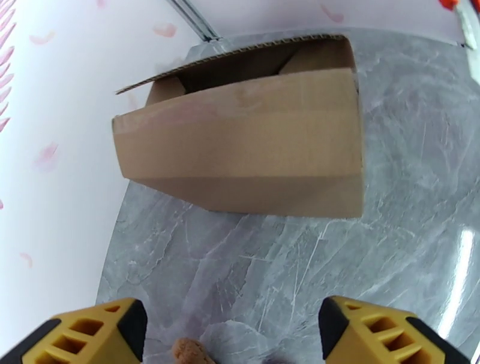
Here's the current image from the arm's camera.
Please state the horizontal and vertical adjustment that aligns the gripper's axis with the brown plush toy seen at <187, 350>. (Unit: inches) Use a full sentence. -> To line the gripper up with the brown plush toy seen at <187, 350> in its own frame, it should move 2.5 in left and 9.0 in down.
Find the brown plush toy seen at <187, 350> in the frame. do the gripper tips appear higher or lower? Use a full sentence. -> The gripper tips are higher in the frame.
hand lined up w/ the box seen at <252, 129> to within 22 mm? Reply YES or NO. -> NO
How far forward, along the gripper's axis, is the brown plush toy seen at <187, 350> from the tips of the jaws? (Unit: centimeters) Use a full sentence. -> Depth-wise, along the approach, the brown plush toy seen at <187, 350> lies in front of the fingers by 8.6 cm.
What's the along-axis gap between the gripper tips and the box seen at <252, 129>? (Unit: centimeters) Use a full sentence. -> The along-axis distance from the fingertips to the box seen at <252, 129> works out to 10.4 cm.
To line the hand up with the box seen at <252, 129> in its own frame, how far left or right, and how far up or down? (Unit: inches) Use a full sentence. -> To center the box seen at <252, 129> on the tool axis, the gripper moves 0.4 in right and 1.7 in up.
